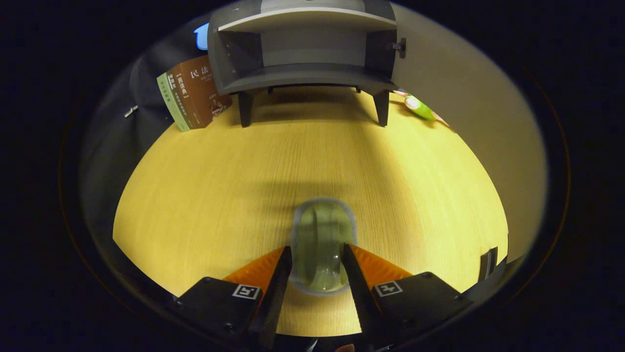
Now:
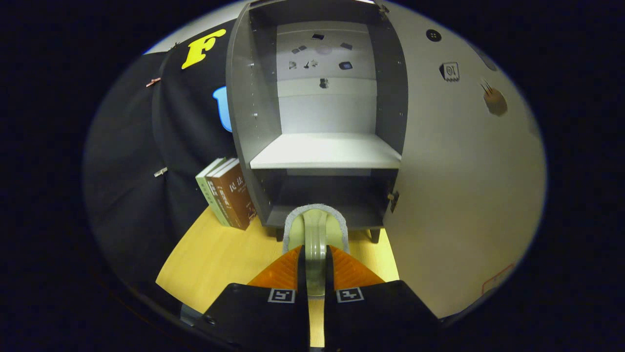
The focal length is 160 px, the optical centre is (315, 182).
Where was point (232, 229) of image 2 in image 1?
[191, 131]
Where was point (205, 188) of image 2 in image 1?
[164, 85]
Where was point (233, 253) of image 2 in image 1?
[186, 154]
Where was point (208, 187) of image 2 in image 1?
[167, 82]
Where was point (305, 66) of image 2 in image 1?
out of view
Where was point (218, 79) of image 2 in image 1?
out of view
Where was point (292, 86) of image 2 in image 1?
out of view
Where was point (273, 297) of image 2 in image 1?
on the gripper
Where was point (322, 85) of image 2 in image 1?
out of view
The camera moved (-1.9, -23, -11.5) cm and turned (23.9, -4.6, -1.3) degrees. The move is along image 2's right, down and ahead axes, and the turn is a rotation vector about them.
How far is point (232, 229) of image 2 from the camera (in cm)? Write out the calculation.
Same point in image 1: (191, 131)
Lens distortion: too large to triangulate
Depth ~ 54.6 cm
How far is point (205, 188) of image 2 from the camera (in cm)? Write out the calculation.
Same point in image 1: (164, 85)
Lens distortion: too large to triangulate
Depth ~ 45.8 cm
